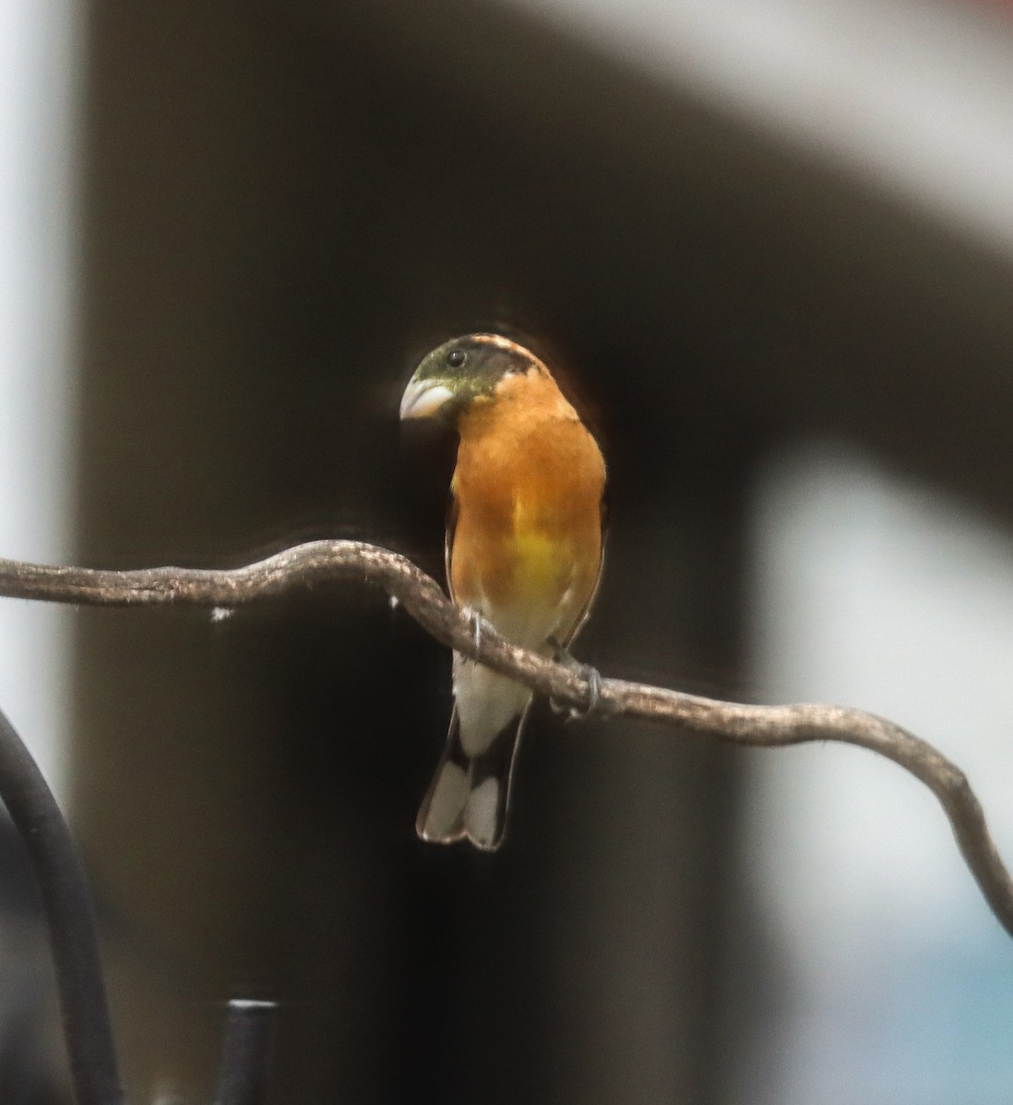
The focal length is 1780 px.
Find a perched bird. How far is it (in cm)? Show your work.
Position in the image: (507, 554)
Opposite edges: (485, 846), (520, 347)
Size in pixels = sqrt((520 - 485)^2 + (846 - 347)^2) = 500 px
Real size: about 17.2 cm
Depth = focal length * real size / size in pixels = 1780 * 17.2 / 500 = 61.2 cm
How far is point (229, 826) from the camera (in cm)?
54.3
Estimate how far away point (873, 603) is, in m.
0.610
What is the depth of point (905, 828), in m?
0.576
